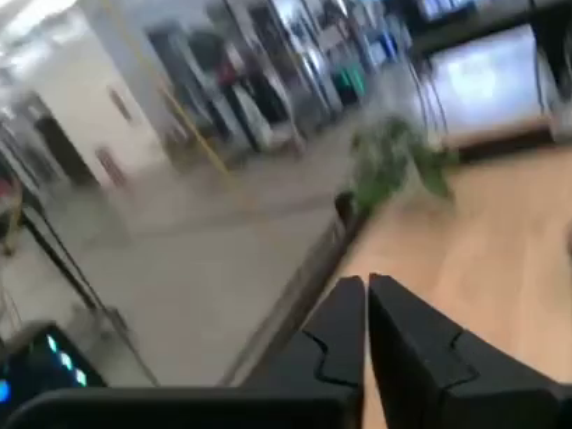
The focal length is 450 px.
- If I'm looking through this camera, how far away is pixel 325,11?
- 389.5 cm
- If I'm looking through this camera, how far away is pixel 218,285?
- 239.1 cm
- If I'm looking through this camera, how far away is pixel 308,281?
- 63.0 cm
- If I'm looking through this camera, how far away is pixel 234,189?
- 369.3 cm
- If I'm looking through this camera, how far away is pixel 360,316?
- 8.3 cm
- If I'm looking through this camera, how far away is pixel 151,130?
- 466.0 cm
